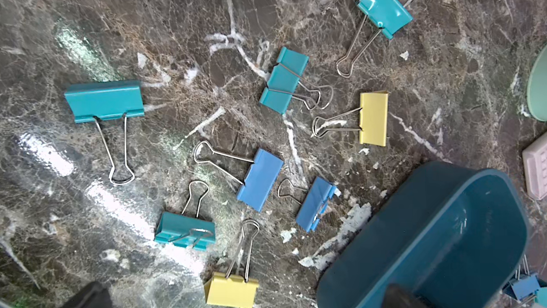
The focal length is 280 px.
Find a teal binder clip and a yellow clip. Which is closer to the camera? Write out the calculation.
Teal binder clip: at (99, 102), depth ≈ 20.9 cm
Yellow clip: at (373, 100), depth ≈ 28.0 cm
Depths: 20.9 < 28.0
Closer to the camera: teal binder clip
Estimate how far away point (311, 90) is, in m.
0.27
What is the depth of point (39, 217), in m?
0.23
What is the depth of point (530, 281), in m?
0.44
